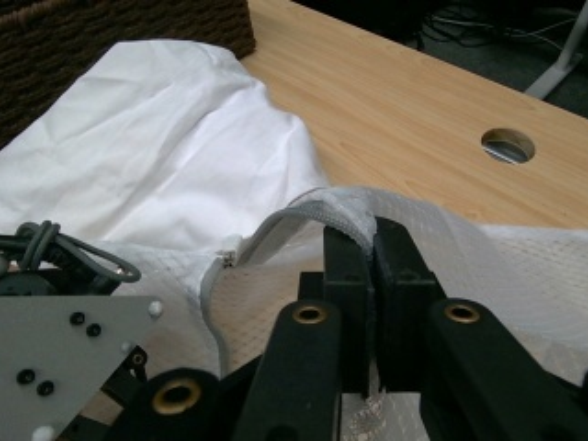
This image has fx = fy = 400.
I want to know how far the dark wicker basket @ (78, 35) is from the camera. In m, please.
0.352
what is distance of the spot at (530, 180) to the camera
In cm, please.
33.4
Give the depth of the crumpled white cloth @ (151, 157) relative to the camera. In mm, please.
301
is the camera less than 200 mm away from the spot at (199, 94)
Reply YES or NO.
NO.
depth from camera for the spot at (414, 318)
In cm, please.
7.5
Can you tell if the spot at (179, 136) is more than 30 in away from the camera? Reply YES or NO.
NO.
